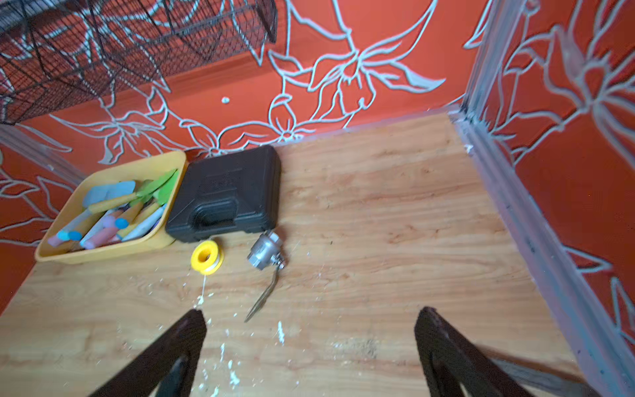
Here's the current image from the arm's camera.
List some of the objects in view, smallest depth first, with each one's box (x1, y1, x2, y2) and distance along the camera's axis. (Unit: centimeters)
- black plastic tool case: [166, 146, 281, 242], 46.1 cm
- yellow tape roll: [191, 241, 224, 275], 47.1 cm
- yellow plastic bin: [35, 151, 188, 264], 64.4 cm

